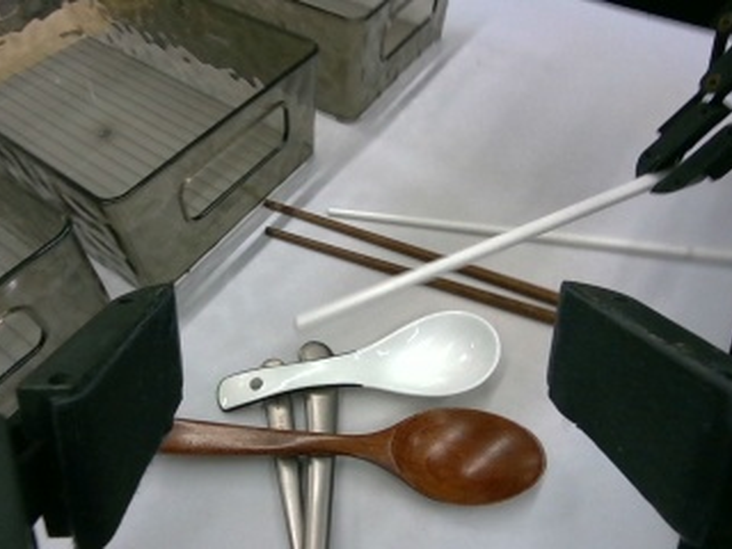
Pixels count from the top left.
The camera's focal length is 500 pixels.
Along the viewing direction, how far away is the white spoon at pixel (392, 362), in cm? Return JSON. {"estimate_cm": 24.2}
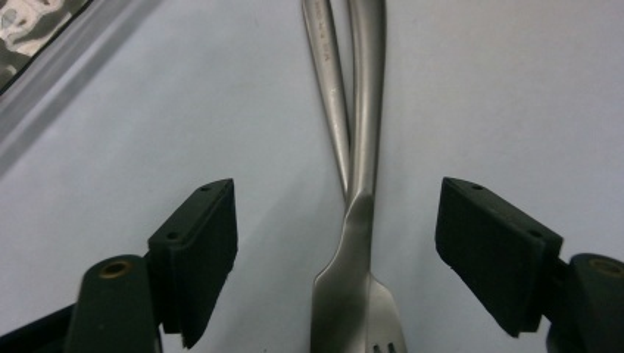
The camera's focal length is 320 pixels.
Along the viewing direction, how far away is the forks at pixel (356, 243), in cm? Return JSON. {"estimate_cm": 13.1}
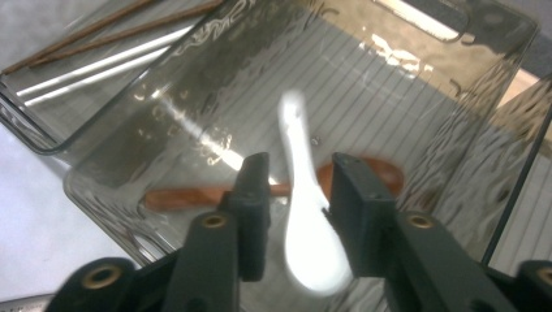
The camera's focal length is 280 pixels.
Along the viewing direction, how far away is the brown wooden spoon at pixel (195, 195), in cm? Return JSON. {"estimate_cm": 20.2}
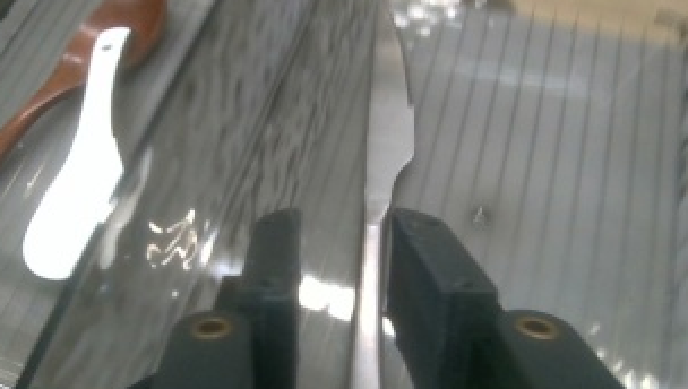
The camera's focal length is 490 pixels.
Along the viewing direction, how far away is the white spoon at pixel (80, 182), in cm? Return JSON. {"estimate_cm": 20.1}
